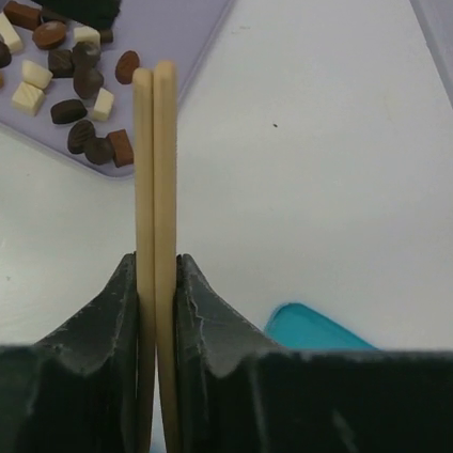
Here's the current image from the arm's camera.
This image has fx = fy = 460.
Along the approach axis, how far is the chocolate near (82, 131) ahead of the jaws?
Options: 94.6 centimeters | 177.2 centimeters | 50.5 centimeters | 27.0 centimeters
=> 27.0 centimeters
Lateral offset direction of the chocolate near (82, 131) relative to the TCP: left or right?
Options: right | left
=> left
